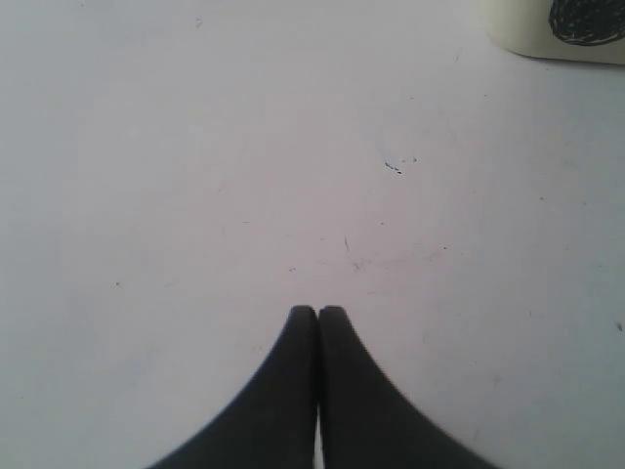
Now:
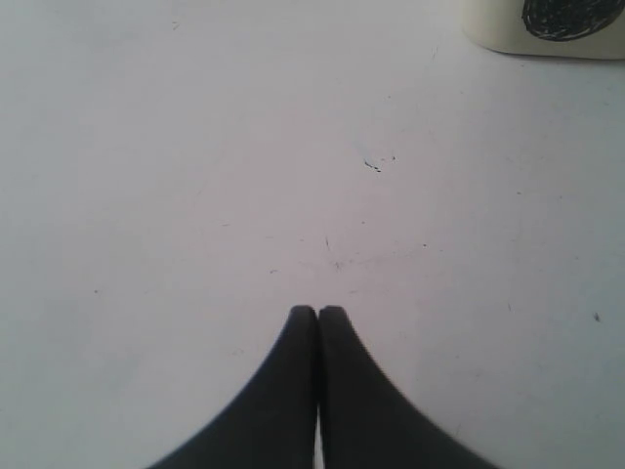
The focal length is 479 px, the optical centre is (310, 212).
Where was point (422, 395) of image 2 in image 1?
[437, 398]
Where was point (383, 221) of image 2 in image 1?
[402, 223]
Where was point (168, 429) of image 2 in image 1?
[185, 421]
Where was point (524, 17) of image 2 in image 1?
[551, 20]
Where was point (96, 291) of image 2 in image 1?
[117, 283]
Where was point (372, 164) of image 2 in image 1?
[392, 165]
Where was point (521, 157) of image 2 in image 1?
[544, 163]
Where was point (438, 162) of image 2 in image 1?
[459, 165]
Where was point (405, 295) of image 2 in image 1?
[423, 298]
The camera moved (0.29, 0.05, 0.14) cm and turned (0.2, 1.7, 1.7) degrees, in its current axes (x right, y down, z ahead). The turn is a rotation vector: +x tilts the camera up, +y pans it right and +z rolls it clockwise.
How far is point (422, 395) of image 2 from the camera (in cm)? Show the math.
In image 1: (437, 398)
Lens distortion: small
Without the rotation = (437, 398) rotated by (-0.2, -1.7, -1.7) degrees = (427, 395)
Disparity in x = 427 − 422 = 5 px, too small to triangulate
Depth by eye ≈ 21.4 cm
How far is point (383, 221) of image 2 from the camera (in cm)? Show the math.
In image 1: (402, 223)
Lens distortion: small
Without the rotation = (402, 223) rotated by (-0.2, -1.7, -1.7) degrees = (388, 222)
Disparity in x = 388 − 383 = 5 px, too small to triangulate
Depth by eye ≈ 28.1 cm
